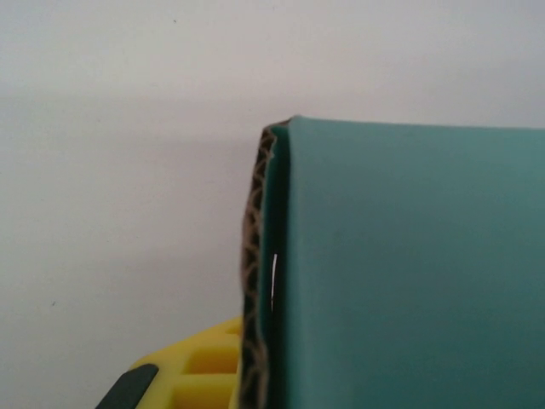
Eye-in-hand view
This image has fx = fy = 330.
Using depth, how far is pixel (224, 105) from pixel (238, 184)? [cm] Format: JSON
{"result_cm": 5.7}
Can you tell how far pixel (142, 204) is from the camera? [cm] Format: JSON
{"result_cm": 16.4}
Is pixel (203, 359) more distant from the camera than 3 centimetres? Format: JSON
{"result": true}
Depth of pixel (368, 47) from the viewer? [cm] Format: JSON
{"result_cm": 25.4}
